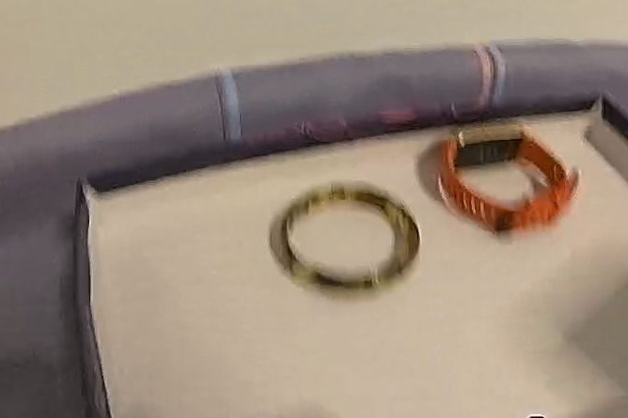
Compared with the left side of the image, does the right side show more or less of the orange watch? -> more
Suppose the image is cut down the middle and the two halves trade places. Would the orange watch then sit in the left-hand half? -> yes
